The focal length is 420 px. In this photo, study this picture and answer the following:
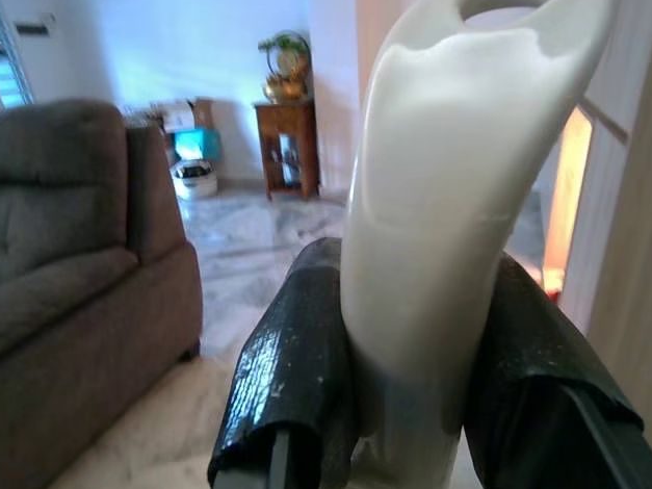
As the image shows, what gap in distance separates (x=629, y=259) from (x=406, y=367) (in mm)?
1024

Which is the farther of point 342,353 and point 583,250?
point 583,250

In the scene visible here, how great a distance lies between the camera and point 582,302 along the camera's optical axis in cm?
100.9

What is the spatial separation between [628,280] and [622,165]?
241mm

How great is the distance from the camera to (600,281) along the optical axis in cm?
91.3

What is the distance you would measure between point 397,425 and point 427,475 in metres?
0.015

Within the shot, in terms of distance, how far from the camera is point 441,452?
7.2 centimetres

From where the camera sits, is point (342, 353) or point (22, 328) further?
point (22, 328)

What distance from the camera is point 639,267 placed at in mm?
876

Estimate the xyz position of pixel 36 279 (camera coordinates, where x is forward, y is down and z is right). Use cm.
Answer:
(100.6, 8.3, -69.0)

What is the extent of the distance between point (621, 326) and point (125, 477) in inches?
50.75

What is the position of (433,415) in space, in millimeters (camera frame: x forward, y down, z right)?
(67, 27, 17)

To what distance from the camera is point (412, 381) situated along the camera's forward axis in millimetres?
63

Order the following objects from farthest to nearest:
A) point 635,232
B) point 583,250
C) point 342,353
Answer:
point 583,250 → point 635,232 → point 342,353

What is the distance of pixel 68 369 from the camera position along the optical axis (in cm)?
101.0

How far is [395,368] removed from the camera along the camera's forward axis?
6.2cm

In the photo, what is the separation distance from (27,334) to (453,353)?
3.622ft

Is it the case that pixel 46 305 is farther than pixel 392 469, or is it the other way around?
pixel 46 305

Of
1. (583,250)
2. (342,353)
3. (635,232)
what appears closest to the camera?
(342,353)

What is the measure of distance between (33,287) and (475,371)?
1.151 metres

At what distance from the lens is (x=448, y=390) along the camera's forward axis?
6.4 cm

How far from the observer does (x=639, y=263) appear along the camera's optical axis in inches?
34.37

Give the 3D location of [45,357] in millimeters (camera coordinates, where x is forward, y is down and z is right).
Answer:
(952, 254, -633)
